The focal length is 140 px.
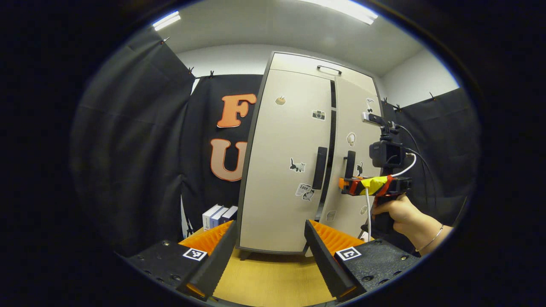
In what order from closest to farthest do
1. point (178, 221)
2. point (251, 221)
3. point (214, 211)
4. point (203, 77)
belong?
point (251, 221), point (214, 211), point (178, 221), point (203, 77)

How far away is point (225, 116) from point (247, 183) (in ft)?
2.274

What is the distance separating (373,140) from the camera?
1.326 feet

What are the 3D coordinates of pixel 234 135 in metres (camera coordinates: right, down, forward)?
(-0.258, -0.156, 0.899)

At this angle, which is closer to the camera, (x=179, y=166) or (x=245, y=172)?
(x=245, y=172)

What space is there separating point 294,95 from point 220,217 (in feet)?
1.880

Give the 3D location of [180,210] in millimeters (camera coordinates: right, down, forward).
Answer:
(-724, 492, 814)

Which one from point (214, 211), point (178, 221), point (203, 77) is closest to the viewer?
point (214, 211)

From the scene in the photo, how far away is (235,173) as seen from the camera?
894mm

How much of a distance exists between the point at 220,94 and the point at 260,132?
30.88 inches

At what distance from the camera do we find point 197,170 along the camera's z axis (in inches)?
34.99

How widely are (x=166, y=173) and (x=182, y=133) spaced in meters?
0.359

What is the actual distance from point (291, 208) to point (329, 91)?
1.655 feet

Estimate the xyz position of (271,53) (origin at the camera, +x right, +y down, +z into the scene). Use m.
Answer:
(-0.001, -0.531, 0.460)

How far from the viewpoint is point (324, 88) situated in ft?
1.441

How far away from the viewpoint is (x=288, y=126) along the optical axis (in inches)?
16.80

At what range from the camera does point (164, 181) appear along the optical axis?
2.312 ft

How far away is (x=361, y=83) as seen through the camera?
0.444 metres

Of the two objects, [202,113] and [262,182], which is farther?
[202,113]

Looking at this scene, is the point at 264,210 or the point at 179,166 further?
the point at 179,166

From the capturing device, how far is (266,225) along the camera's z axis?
0.411 meters

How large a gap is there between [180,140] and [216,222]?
2.511 feet

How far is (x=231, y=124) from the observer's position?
0.902m
